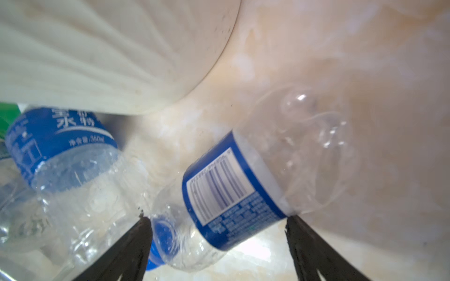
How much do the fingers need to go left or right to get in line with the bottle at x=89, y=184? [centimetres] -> Left 9 centimetres
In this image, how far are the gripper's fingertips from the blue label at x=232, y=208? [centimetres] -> Roughly 2 centimetres
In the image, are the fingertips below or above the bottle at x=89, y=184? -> Below
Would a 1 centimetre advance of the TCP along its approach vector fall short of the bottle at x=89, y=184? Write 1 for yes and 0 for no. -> 1
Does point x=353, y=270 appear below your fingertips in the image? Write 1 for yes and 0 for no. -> 1
